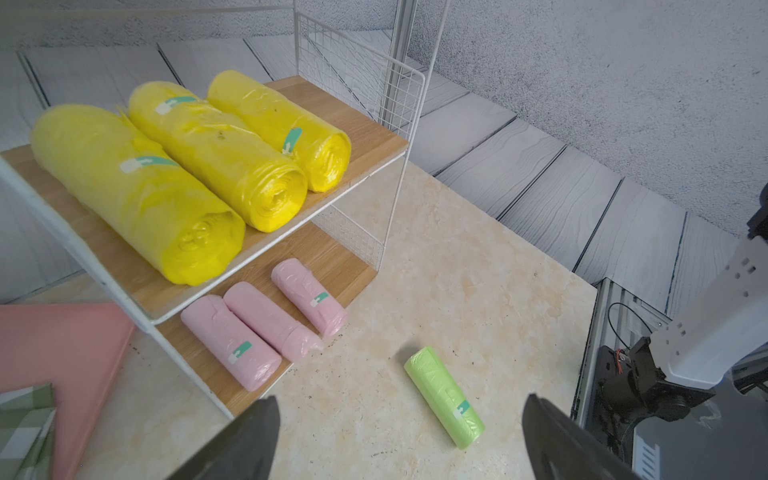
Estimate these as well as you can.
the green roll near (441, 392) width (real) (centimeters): 5
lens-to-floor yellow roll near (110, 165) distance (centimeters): 16
